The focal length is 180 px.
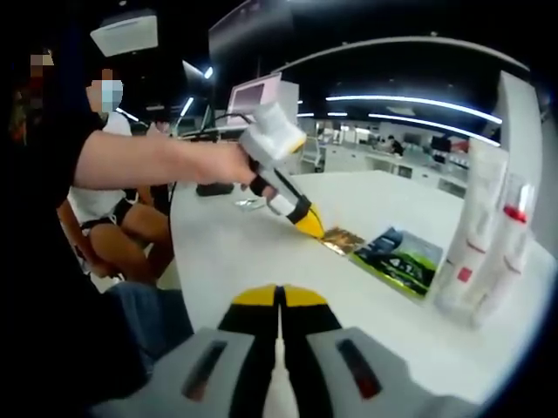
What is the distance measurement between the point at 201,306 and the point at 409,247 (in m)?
0.302

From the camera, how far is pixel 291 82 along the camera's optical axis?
161.97 inches

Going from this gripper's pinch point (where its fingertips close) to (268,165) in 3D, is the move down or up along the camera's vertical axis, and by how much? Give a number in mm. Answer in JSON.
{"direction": "up", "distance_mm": 107}

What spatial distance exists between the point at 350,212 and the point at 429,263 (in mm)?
203

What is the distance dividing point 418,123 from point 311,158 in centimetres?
325.1

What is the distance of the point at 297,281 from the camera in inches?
7.42

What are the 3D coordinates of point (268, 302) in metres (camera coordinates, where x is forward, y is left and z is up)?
(0.092, 0.006, -0.053)

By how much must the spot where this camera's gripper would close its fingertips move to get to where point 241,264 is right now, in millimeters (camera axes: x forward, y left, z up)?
(84, 55, -14)

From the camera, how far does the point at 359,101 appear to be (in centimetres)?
418.5

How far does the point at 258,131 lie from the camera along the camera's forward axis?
21.5 centimetres

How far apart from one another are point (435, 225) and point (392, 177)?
1.965 ft

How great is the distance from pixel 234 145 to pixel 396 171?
9.719 ft

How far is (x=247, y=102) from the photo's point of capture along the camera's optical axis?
737 mm

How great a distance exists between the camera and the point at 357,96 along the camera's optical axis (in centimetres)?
389.7

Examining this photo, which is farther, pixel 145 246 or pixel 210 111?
pixel 210 111

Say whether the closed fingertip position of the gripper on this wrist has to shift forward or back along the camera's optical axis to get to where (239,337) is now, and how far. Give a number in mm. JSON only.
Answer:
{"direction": "back", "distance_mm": 69}

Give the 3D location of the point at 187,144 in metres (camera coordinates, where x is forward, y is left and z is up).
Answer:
(0.221, 0.124, 0.085)

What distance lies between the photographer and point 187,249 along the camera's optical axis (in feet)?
0.744

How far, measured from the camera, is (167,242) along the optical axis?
70.3 centimetres

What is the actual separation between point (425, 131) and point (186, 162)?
17.459 ft

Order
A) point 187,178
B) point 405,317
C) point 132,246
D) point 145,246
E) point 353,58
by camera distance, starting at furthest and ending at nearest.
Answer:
point 353,58 → point 145,246 → point 132,246 → point 187,178 → point 405,317

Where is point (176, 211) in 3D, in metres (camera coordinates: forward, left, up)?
(0.337, 0.209, -0.009)

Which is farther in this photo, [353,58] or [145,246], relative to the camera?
[353,58]

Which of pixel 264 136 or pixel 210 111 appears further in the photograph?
pixel 210 111

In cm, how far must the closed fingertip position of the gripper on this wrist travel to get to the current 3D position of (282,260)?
9.5

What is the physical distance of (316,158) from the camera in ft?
10.846

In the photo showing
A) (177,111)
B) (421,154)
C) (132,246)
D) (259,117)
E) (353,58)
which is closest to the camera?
(259,117)
